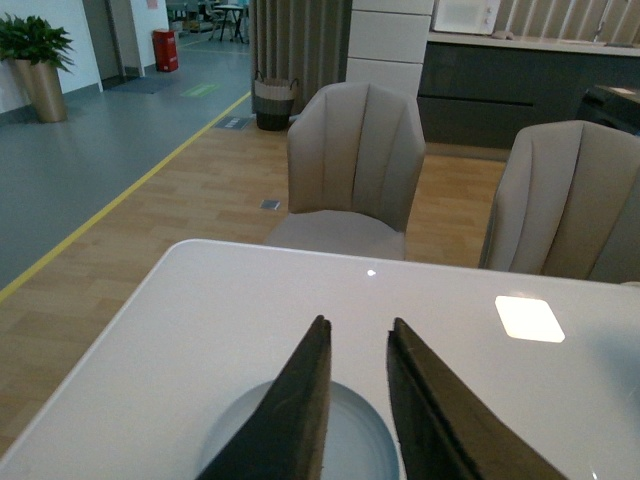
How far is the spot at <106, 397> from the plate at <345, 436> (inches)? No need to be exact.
12
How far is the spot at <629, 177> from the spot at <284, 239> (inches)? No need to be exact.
36
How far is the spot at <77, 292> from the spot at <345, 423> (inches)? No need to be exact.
64
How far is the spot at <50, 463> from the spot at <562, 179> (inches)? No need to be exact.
45
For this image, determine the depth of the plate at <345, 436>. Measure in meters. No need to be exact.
0.43
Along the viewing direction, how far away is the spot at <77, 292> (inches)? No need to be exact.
66
